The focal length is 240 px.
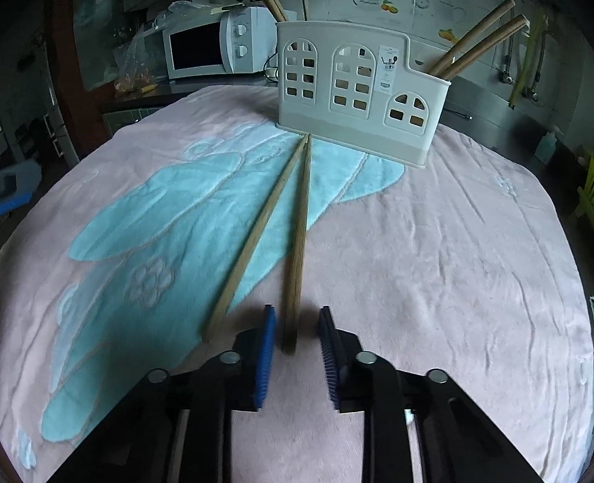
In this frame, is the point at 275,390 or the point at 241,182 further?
the point at 241,182

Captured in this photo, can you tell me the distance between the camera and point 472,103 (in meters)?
0.625

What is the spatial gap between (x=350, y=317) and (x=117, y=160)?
342 millimetres

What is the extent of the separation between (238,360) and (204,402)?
0.022 metres

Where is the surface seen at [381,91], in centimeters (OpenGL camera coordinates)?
(8.5, 15.2, -19.8)

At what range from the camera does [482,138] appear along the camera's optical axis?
429 millimetres

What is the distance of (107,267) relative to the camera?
0.144 m

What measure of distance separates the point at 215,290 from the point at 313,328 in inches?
2.43

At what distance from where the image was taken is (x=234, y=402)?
2.42 inches

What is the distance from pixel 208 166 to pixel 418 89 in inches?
8.86

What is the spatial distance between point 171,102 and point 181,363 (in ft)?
2.582

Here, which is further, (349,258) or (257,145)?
(257,145)

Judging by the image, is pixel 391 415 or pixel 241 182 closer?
pixel 391 415

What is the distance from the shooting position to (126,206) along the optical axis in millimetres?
186

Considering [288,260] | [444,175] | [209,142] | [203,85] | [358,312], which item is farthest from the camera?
[203,85]

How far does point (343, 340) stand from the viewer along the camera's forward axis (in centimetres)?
8.8

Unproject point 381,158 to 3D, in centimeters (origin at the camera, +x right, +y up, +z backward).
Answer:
(9.4, 9.3, -24.6)

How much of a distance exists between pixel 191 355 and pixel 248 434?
0.052 metres

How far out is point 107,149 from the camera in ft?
0.923

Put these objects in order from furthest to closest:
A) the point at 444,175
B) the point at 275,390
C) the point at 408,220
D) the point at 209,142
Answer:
the point at 209,142
the point at 444,175
the point at 408,220
the point at 275,390

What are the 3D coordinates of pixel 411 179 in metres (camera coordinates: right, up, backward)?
(0.117, 0.065, -0.221)

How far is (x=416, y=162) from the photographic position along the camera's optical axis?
23.8 centimetres

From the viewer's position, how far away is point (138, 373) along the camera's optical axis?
0.326ft
